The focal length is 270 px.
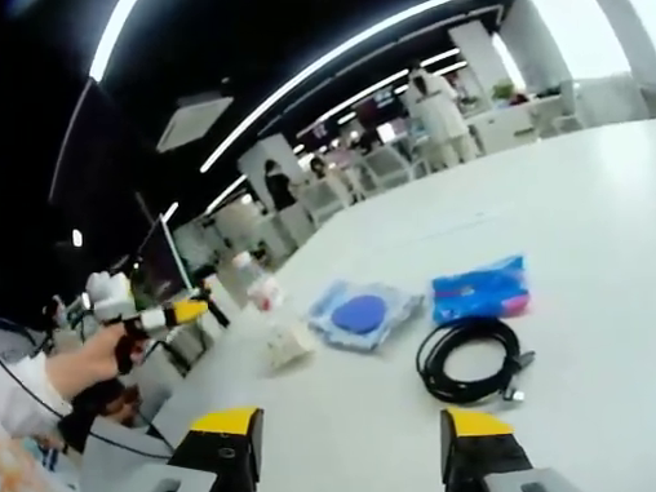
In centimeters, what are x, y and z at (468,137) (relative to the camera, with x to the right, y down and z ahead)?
(143.8, -119.7, 245.9)

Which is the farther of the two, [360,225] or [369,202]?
[369,202]

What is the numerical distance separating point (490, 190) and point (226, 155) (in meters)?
5.62

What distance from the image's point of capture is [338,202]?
120.50 inches

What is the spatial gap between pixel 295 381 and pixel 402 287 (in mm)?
232

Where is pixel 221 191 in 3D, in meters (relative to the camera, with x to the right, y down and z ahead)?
(-2.226, -1.179, 5.362)

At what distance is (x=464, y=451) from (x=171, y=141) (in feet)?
12.15

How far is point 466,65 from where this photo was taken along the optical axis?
413.4cm

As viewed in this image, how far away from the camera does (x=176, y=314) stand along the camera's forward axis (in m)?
0.34

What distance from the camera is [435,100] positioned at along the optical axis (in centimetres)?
227.1

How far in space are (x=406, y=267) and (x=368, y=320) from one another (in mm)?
152

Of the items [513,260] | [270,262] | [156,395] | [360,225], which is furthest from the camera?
[270,262]

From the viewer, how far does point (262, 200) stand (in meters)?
5.26

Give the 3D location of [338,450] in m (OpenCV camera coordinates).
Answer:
(0.008, 0.207, 0.222)

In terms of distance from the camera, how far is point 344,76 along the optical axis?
495.3 cm

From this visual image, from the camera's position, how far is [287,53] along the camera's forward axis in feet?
10.44

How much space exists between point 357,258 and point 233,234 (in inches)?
199.12

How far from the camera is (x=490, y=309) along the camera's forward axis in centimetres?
27.1

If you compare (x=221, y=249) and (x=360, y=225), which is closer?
(x=360, y=225)

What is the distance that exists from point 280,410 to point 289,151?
5.70m

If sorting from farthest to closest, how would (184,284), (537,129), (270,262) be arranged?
(270,262) > (537,129) > (184,284)

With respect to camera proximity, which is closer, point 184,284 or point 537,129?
point 184,284

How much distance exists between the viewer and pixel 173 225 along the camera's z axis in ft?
16.99
